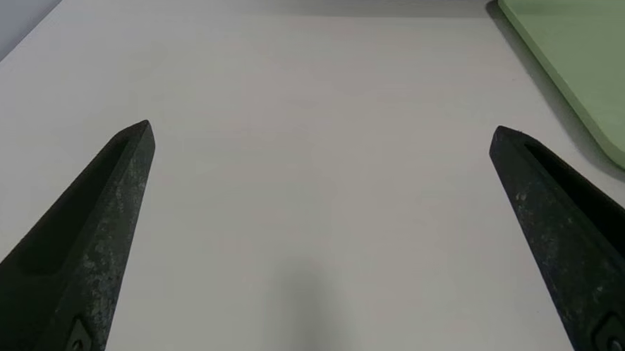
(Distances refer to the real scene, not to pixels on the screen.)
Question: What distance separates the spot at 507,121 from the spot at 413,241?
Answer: About 126 mm, straight-line.

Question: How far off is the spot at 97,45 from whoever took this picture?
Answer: It's about 363 mm away.

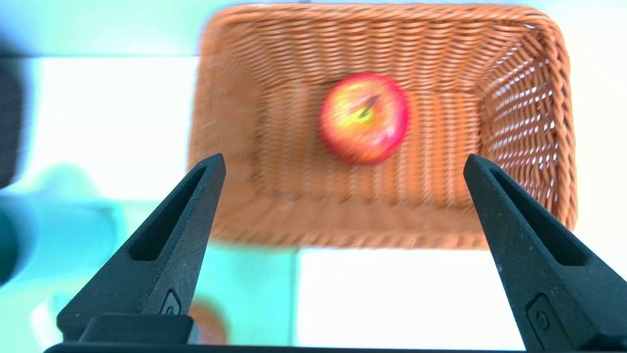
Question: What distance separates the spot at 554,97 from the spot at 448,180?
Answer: About 109 mm, straight-line.

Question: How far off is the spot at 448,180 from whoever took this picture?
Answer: It's about 313 mm away.

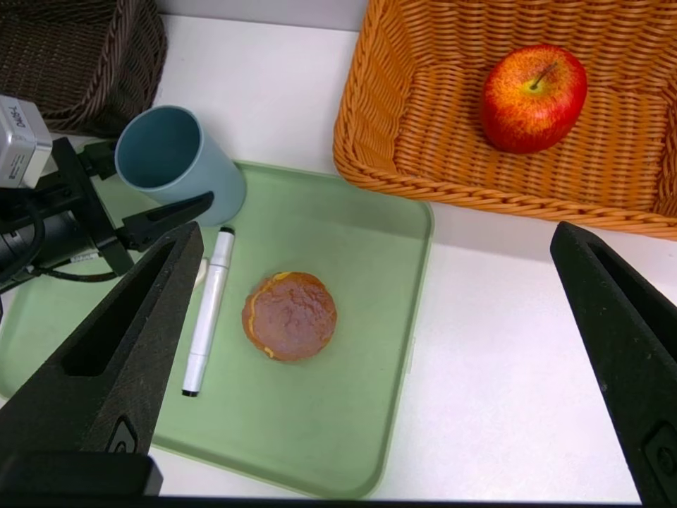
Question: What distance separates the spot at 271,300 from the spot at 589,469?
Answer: About 276 mm, straight-line.

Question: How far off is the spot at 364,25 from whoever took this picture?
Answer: It's about 373 mm away.

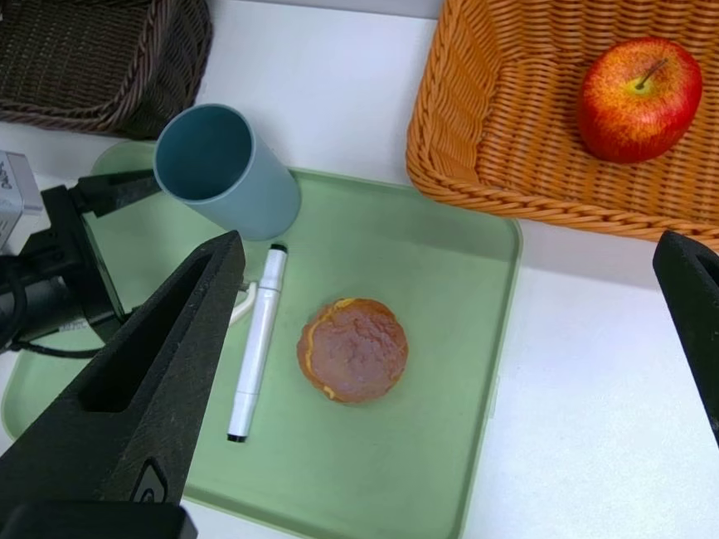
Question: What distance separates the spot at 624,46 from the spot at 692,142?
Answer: About 100 mm, straight-line.

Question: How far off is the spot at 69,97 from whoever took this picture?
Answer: It's about 538 mm away.

